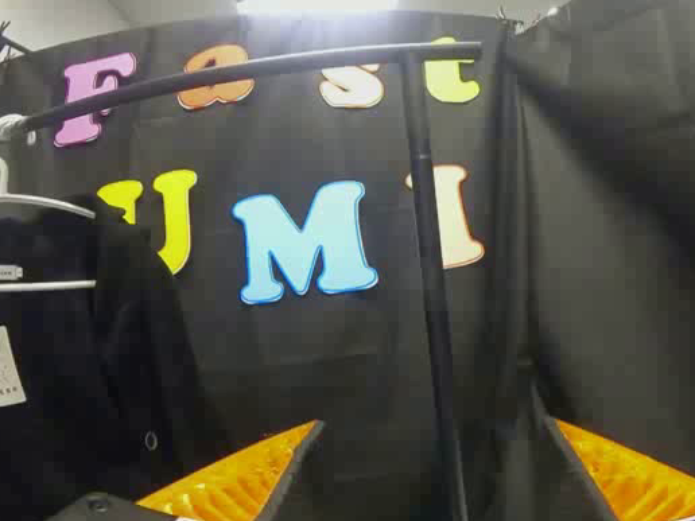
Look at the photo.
Distance between the spot at (295, 286) and the spot at (428, 506) please
A) 7in B) 31in C) 14in
Answer: B
Compared to the spot at (655, 139), how much farther from the lens is the spot at (399, 89)?
A) 6in B) 35in C) 11in D) 20in
Answer: D
Which one is farther, camera-wise: the spot at (295, 286) or the spot at (433, 31)?
A) the spot at (295, 286) B) the spot at (433, 31)
Answer: B
How far are the spot at (423, 422) and the spot at (551, 268) from each other?
A) 46in B) 10in C) 5in D) 22in
Answer: D
